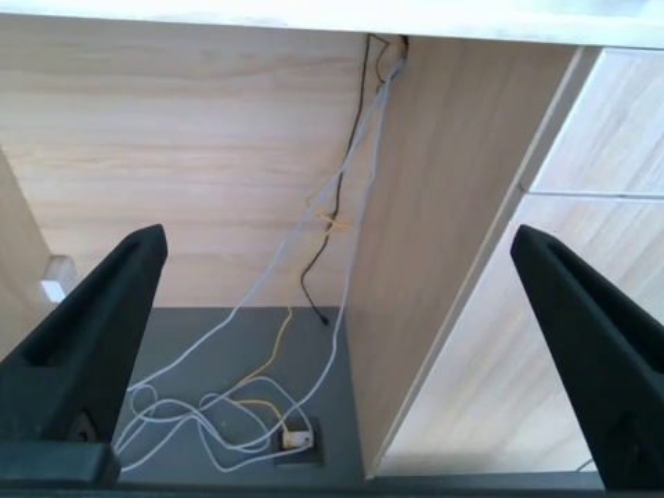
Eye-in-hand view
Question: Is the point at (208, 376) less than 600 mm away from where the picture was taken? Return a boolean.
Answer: False

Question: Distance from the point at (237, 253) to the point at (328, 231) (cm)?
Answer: 22.8 cm.

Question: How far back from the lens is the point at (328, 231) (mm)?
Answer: 1052 mm.

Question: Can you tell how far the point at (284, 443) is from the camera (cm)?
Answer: 100.7 cm.

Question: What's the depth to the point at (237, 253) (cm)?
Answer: 108.6 cm.

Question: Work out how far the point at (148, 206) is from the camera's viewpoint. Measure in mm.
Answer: 968 mm.

